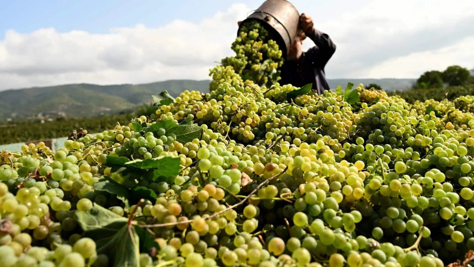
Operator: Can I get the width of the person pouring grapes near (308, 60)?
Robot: ~0.52 m
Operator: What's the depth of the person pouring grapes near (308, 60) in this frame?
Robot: ~2.82 m
